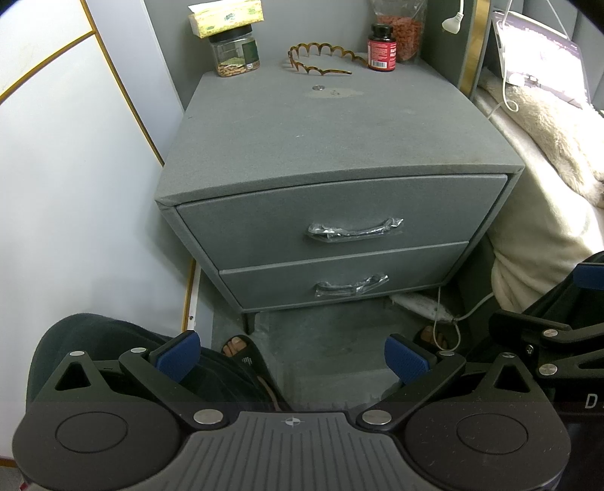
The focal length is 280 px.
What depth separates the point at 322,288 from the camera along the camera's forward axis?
0.590 m

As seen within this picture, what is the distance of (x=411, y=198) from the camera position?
36.4 centimetres

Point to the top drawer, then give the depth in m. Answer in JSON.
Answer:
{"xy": [339, 223], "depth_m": 0.407}

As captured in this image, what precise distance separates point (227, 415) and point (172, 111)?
2.296ft

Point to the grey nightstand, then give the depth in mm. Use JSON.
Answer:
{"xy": [339, 151], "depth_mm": 314}

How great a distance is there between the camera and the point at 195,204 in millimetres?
353

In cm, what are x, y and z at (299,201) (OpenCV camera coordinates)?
(0.2, -9.6, 36.5)

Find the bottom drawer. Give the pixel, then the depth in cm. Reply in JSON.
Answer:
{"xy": [339, 279], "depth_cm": 58.1}

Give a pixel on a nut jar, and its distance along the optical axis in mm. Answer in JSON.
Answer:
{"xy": [234, 53], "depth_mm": 441}

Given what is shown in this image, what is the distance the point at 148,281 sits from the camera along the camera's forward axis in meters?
0.499

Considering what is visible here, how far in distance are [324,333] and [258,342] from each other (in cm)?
18.5

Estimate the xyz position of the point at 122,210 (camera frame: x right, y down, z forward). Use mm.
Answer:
(-312, -112, 419)

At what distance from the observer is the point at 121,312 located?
1.353ft

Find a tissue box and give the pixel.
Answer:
(226, 17)

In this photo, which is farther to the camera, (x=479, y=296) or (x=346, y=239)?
(x=479, y=296)

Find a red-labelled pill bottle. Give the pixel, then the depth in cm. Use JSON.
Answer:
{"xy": [381, 47], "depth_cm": 38.4}

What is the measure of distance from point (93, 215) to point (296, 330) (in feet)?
1.904

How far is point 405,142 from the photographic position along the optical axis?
1.028ft

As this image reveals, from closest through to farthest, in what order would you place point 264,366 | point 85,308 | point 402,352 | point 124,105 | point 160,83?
point 402,352, point 85,308, point 124,105, point 160,83, point 264,366

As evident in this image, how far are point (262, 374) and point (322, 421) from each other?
2.283 feet

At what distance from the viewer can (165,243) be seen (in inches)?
22.32

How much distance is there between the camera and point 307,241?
451 millimetres

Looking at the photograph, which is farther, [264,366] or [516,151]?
[264,366]
